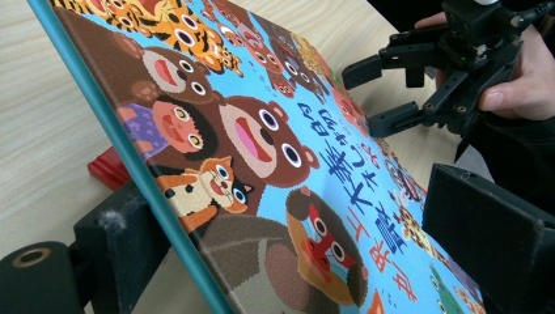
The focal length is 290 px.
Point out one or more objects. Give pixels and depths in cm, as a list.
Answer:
- red book (107,168): 16.8 cm

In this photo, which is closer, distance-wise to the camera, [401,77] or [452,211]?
[452,211]

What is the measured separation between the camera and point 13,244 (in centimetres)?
14.3

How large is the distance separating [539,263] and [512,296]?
11 millimetres

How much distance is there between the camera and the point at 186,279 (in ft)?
0.562

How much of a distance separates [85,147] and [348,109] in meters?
0.195

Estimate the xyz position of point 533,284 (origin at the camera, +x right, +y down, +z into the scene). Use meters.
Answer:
(0.060, 0.030, 0.066)

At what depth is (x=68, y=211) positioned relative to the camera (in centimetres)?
15.9

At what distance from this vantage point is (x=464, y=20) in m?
0.215

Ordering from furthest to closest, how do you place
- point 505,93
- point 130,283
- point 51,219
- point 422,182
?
1. point 422,182
2. point 505,93
3. point 51,219
4. point 130,283

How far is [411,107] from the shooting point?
0.753 ft

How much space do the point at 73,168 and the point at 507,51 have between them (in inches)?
12.37

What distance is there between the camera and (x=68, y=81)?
190 mm

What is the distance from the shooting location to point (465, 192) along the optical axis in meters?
0.081

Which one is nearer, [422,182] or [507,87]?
[507,87]

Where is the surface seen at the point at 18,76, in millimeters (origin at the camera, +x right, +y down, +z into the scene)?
(-163, -51, 178)

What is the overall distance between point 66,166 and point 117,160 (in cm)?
2.9

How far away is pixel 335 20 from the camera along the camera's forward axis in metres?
0.381
